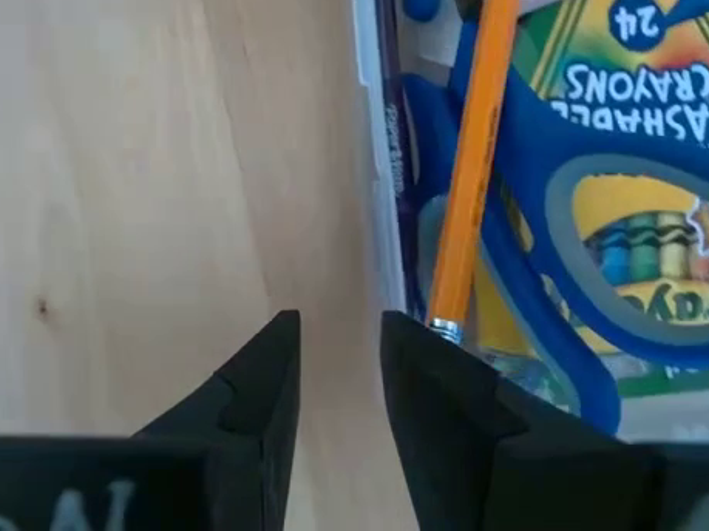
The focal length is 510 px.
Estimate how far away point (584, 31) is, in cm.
12.3
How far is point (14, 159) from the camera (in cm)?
14.8
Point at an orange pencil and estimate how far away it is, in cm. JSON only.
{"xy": [501, 8], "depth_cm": 11.8}
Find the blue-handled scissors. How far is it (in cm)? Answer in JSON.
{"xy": [552, 152], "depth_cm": 12.0}
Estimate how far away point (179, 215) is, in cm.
15.1
